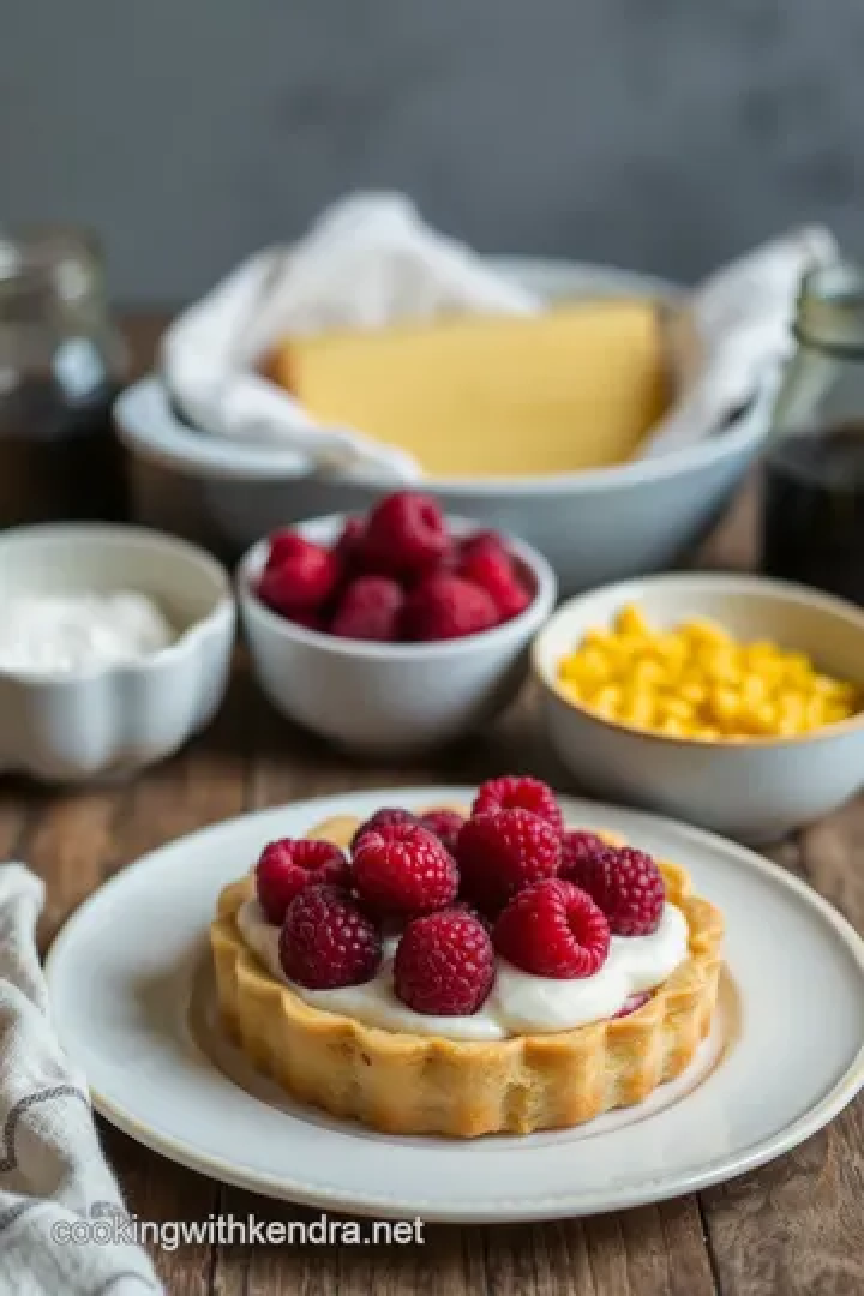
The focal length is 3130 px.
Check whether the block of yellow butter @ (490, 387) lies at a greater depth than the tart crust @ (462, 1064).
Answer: yes
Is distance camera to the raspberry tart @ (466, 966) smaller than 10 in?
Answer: no
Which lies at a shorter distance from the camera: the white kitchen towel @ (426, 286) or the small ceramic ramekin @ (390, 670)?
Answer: the small ceramic ramekin
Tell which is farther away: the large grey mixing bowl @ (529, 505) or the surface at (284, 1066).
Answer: the large grey mixing bowl @ (529, 505)
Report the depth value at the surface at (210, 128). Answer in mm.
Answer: approximately 1256 mm
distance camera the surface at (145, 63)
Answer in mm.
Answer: approximately 1239 mm
